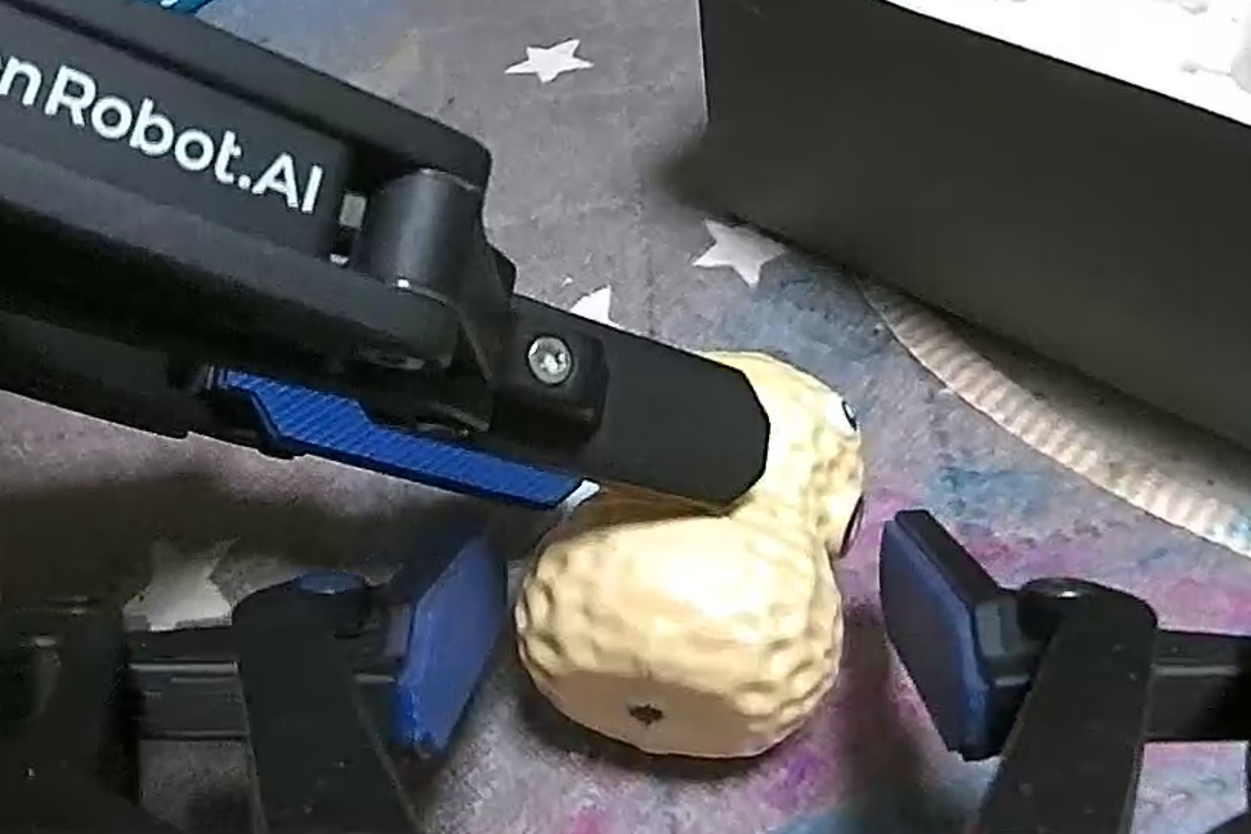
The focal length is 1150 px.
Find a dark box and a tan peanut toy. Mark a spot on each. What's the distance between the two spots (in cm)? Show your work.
Dark box: pixel (1153, 238), depth ≈ 18.2 cm
Tan peanut toy: pixel (693, 622), depth ≈ 13.2 cm
Offset in the image plane ≈ 9.0 cm
Depth offset = 18.2 - 13.2 = 5.0 cm
Total distance = √(offset in the image plane² + depth offset²) = √(9.0² + 5.0²) = 10.3 cm
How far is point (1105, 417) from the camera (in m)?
0.209
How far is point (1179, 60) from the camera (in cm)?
25.8
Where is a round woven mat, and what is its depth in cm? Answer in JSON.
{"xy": [1153, 469], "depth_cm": 19.8}
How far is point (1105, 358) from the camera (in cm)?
20.5
